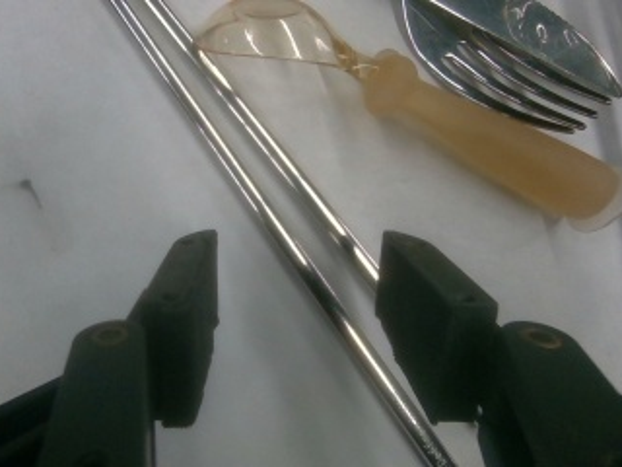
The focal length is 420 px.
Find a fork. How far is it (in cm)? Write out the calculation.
Position in the image: (473, 63)
Opposite edges: (479, 102), (508, 47)
Apparent size = √((508 - 479)² + (102 - 47)²) = 62 px
Physical size ≈ 1.9 cm
Depth = focal length · physical size / apparent size = 420 · 1.9 / 62 = 12.9 cm
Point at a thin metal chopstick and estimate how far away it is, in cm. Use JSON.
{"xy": [405, 413], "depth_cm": 13.0}
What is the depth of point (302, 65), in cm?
12.6
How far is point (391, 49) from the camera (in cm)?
12.0
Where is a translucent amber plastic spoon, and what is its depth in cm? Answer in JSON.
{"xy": [582, 189], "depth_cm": 11.5}
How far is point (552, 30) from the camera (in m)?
0.126
